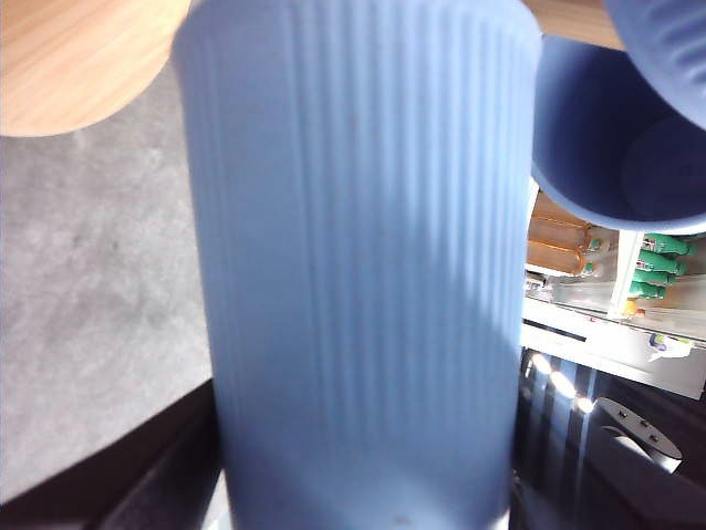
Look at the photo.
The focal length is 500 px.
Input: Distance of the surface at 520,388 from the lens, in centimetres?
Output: 11.1 cm
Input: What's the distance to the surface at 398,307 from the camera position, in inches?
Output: 3.1 in
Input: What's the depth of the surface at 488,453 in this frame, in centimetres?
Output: 9.3 cm
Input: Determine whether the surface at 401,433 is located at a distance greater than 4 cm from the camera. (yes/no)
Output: yes
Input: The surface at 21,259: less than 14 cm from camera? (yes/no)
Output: no
